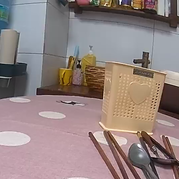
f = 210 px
Query: Is it the point at (38, 121) or the point at (159, 114) that's closer to the camera? Reply in plain English.
Result: Looking at the point at (38, 121) and the point at (159, 114), the camera sits closer to the point at (38, 121).
Query: What's the range from the camera to the point at (128, 161), in millimeters? Reply in plain English.
Result: The distance from the camera to the point at (128, 161) is 311 millimeters.
Query: How far is the point at (159, 114) away from the point at (1, 38), in millimeters? Reply in plain English.
Result: Measured in 3D, the distance from the point at (159, 114) to the point at (1, 38) is 761 millimeters.
Query: What depth would a depth sensor at the camera report for the point at (140, 89), in millimeters? Reply in plain English.
Result: Measured from the camera, the point at (140, 89) is 465 millimeters away.
Query: In this picture, how far from the camera is the point at (1, 38), in millimeters? Reply in plain English.
Result: In this image, the depth of the point at (1, 38) is roughly 884 millimeters.
Query: Please compute the straight-line distance between the point at (140, 89) and the point at (38, 121). Give it in millimeters. Reply in plain English.
Result: The Euclidean distance from the point at (140, 89) to the point at (38, 121) measures 246 millimeters.
